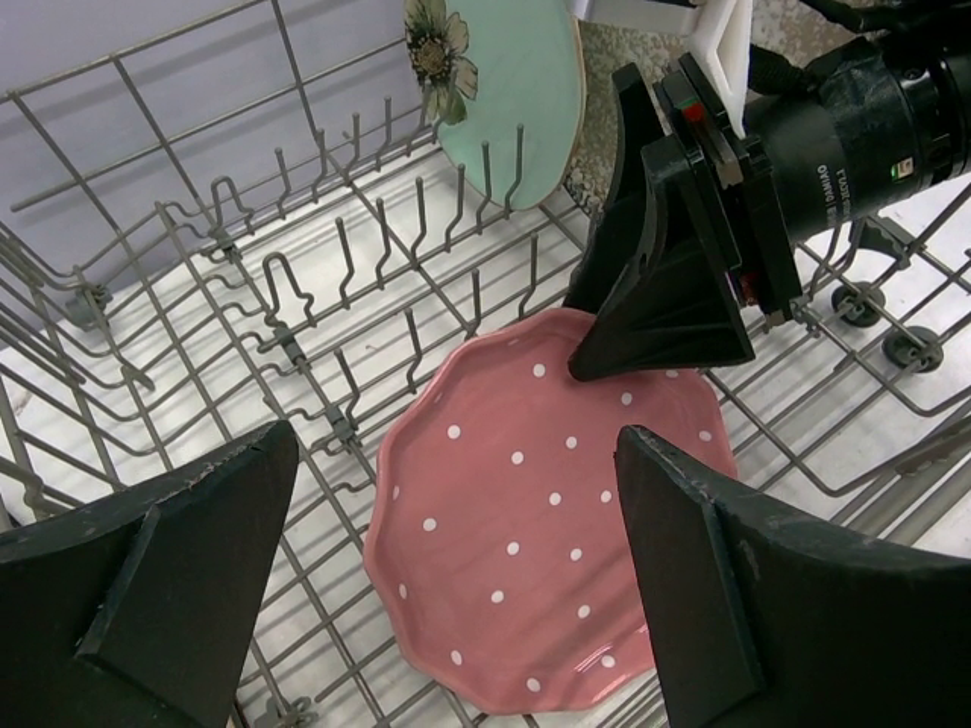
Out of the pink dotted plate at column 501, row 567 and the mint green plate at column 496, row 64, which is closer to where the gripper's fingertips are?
the pink dotted plate
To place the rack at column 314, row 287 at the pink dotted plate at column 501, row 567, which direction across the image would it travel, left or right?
right
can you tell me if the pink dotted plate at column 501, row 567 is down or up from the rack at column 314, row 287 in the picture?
down
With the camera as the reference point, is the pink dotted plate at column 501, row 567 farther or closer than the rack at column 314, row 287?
closer
